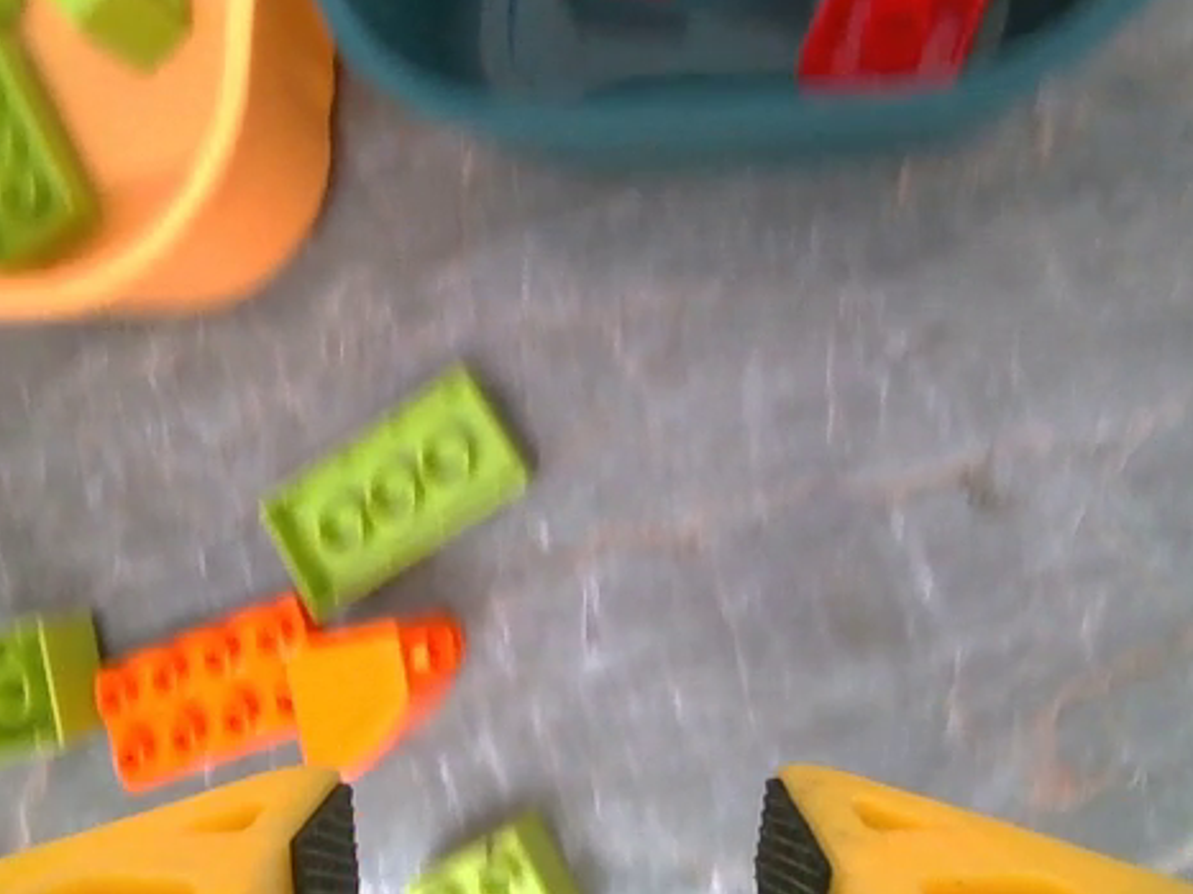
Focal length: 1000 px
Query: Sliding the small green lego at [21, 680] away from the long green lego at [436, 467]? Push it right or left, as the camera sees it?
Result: Left.
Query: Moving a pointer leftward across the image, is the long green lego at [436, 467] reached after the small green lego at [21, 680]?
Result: No.
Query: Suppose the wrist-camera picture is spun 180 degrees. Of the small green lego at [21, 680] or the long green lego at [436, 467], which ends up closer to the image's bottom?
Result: The long green lego.
